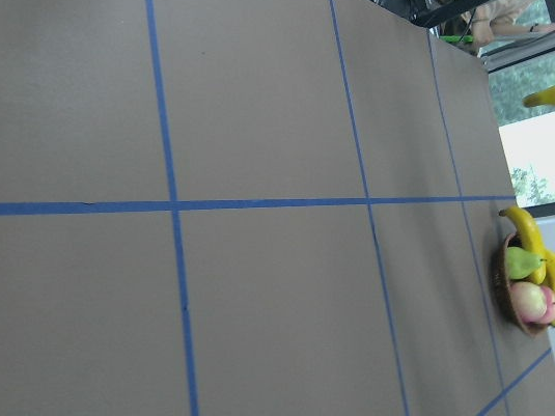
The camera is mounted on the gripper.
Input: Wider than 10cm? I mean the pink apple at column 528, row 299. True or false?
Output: false
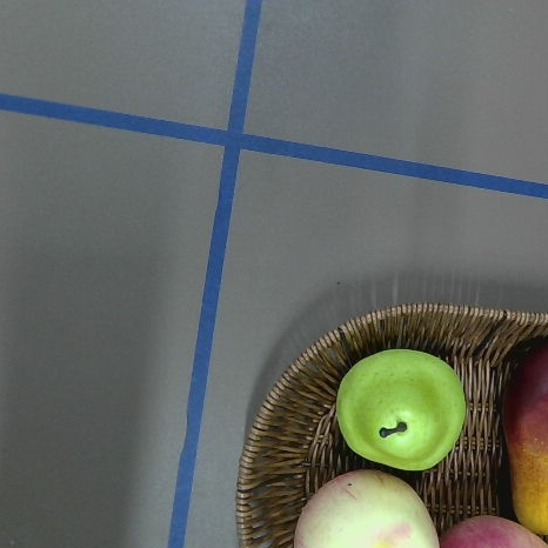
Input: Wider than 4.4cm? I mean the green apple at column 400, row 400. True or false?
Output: true
